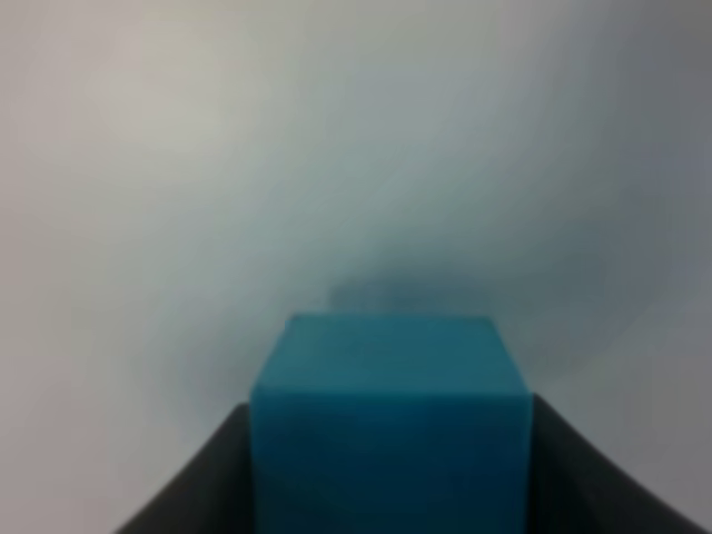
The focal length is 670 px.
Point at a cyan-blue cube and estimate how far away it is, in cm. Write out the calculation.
Pixel: (392, 423)
Opposite edges: (250, 424), (530, 424)
Size in the image = 530 − 250 = 280 px
Physical size ≈ 4.4 cm
Distance from the camera = focal length × physical size ÷ size in the image = 670 × 4.4 ÷ 280 = 10.5 cm
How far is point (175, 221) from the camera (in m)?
0.145
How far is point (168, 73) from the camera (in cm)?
13.6
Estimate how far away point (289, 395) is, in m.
0.104
